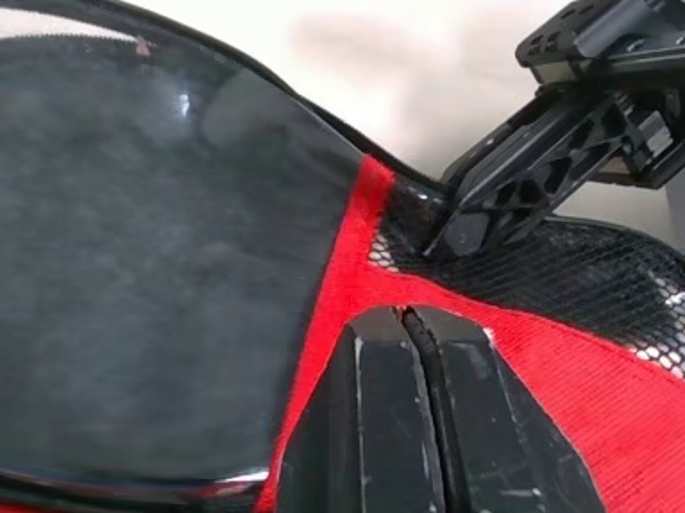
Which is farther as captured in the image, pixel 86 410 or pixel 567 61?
pixel 567 61

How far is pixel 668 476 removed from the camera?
7.48 inches

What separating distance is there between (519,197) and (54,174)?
13.2 cm

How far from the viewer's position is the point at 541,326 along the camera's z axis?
0.210m

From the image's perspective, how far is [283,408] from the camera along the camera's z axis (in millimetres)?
174

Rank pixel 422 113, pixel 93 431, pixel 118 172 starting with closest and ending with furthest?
pixel 93 431 < pixel 118 172 < pixel 422 113

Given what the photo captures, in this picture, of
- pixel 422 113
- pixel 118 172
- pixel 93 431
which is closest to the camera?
pixel 93 431

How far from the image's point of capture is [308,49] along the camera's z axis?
1.025 ft

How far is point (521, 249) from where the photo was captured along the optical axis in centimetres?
22.8

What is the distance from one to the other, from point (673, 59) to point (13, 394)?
0.180 meters

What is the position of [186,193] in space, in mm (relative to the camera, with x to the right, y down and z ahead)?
(-44, -18, 202)

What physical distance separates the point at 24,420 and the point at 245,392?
0.164 feet

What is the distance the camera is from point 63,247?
0.180 m

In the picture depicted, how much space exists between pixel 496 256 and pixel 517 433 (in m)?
0.161

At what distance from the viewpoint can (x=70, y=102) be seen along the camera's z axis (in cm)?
20.3

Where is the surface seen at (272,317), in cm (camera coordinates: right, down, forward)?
(-1.8, 1.6, 18.6)

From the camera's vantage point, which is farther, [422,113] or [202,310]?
[422,113]

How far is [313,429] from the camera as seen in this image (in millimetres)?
70

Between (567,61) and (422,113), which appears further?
(422,113)

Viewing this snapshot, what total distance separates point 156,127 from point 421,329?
0.498ft

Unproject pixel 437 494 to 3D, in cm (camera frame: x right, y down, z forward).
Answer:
(0.8, 2.1, 6.1)

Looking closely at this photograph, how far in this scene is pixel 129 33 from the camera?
220mm

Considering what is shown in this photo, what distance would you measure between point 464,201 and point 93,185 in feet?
0.339
